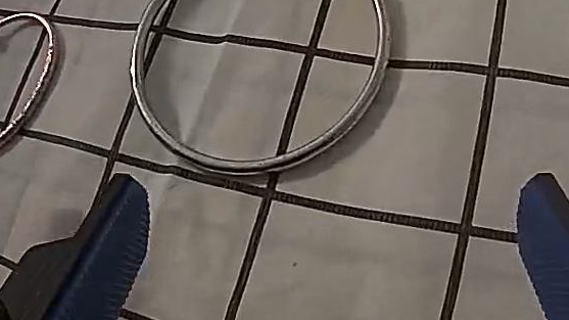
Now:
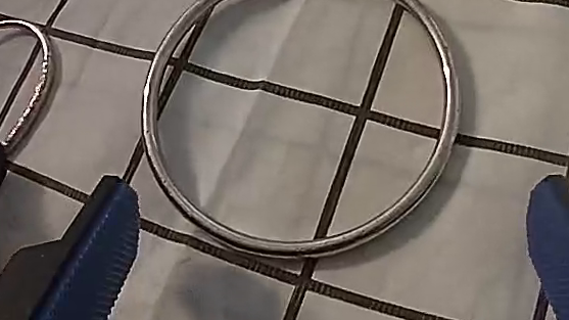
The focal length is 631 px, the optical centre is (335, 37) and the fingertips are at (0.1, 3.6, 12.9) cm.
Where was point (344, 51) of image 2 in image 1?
[294, 3]
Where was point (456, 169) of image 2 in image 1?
[390, 88]
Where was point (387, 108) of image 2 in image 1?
[331, 45]
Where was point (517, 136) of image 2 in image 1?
[441, 55]
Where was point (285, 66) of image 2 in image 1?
[246, 21]
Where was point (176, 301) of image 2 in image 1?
[165, 221]
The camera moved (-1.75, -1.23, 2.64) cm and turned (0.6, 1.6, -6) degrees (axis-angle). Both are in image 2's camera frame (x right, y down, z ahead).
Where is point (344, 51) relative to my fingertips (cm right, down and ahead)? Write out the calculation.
Same point in image 1: (294, 3)
Lens distortion: small
Corrected for the turn = (294, 3) rotated by (-0.6, -1.6, 6) degrees = (280, 5)
Shift in x = 280 - 344 = -64 px
Pixels from centre = 280 - 335 = -55 px
Depth = (focal length × move right - pixels from centre × move ahead) / shift = (631 × (-1.75) - (-55) × 2.64) / (-64) = (-1104.25 - (-145.2)) / (-64) = -959.05 / (-64) = 15.0 cm
Right of the camera = (x - centre x) × depth / focal length = (344 - 335) × 15.0 / 631 = 0.2 cm
Down from the camera = (y - centre y) × depth / focal length = (51 - 37) × 15.0 / 631 = 0.3 cm
Offset = (right, down, depth) - fingertips = (0.2, 0.3, 15.0) - (0.1, 3.6, 12.9) = (0.1, -3.3, 2.1) cm
Between the fingers? no
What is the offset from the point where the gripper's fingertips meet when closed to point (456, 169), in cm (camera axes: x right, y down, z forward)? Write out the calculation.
Same point in image 1: (390, 88)
Lens distortion: small
Corrected for the turn = (390, 88) rotated by (-0.6, -1.6, 6) degrees = (366, 99)
Shift in x = 366 - 456 = -90 px
Pixels from centre = 366 - 335 = 31 px
Depth = (focal length × move right - pixels from centre × move ahead) / shift = (631 × (-1.75) - 31 × 2.64) / (-90) = (-1104.25 - 81.84) / (-90) = -1186.09 / (-90) = 13.2 cm
Right of the camera = (x - centre x) × depth / focal length = (456 - 335) × 13.2 / 631 = 2.5 cm
Down from the camera = (y - centre y) × depth / focal length = (169 - 37) × 13.2 / 631 = 2.8 cm
Offset = (right, down, depth) - fingertips = (2.5, 2.8, 13.2) - (0.1, 3.6, 12.9) = (2.4, -0.8, 0.3) cm
Between the fingers? maybe
